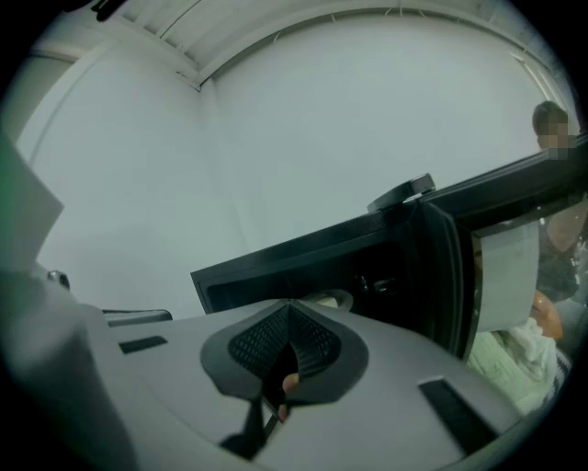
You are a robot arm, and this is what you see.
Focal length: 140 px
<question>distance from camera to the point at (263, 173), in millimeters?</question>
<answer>658</answer>
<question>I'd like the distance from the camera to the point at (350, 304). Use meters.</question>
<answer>0.249</answer>
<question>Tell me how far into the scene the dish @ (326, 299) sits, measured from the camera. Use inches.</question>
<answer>10.7</answer>
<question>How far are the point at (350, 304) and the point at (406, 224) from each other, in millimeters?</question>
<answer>204</answer>
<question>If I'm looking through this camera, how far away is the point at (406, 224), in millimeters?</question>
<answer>110</answer>
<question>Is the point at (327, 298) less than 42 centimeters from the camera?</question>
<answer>Yes</answer>
